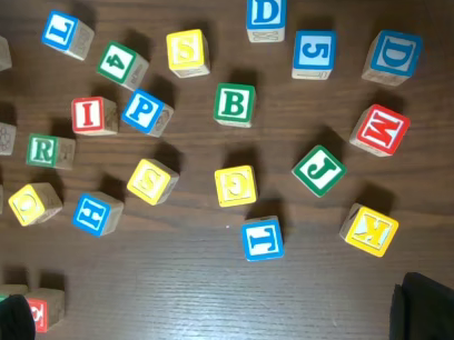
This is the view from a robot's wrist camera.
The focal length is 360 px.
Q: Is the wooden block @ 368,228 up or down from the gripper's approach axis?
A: Move the gripper down.
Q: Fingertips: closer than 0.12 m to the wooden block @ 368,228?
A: No.
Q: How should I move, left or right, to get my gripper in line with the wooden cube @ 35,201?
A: Easy: left.
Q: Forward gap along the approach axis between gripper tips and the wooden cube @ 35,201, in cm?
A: The wooden cube @ 35,201 is 22.0 cm ahead.
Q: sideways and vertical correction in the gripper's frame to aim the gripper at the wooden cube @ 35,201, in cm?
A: Shift 15.6 cm to the left and 8.1 cm down.
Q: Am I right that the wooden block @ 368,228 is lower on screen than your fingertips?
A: No.
